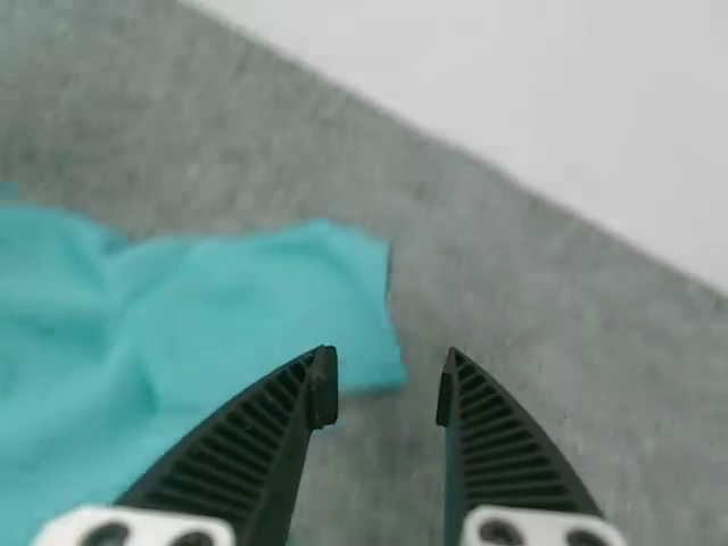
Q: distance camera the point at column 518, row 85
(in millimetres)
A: about 307 millimetres
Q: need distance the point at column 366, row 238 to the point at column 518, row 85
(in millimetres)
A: about 131 millimetres
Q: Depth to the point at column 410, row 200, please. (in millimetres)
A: about 307 millimetres
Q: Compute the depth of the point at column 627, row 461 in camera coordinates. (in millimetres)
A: about 295 millimetres
